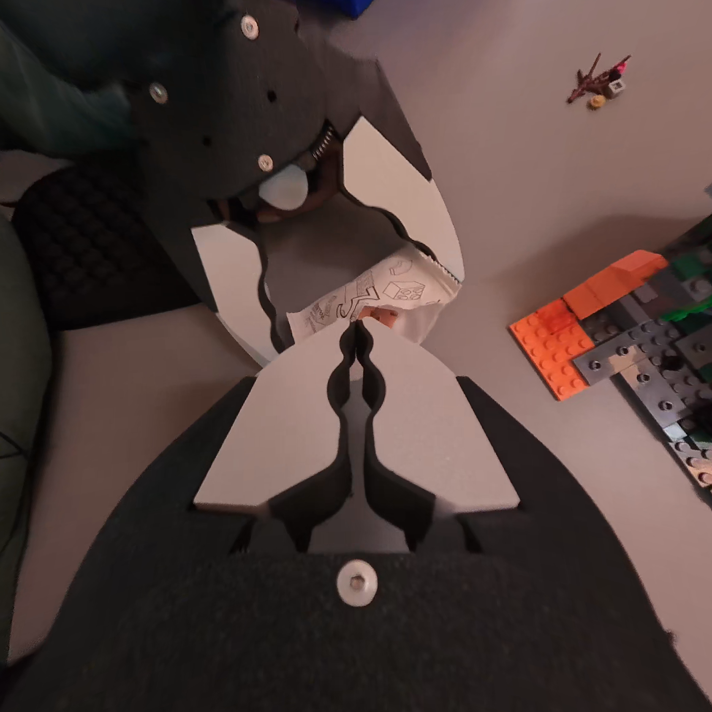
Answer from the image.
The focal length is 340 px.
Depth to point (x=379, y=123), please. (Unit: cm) ~13.7 cm
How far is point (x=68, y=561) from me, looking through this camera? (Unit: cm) ~21.1 cm
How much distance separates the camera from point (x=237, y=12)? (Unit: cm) ~11.3 cm
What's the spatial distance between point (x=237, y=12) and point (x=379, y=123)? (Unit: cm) ~6.0 cm
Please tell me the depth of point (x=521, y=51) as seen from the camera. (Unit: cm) ~23.0 cm
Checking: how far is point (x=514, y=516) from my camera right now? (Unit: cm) ~6.3 cm
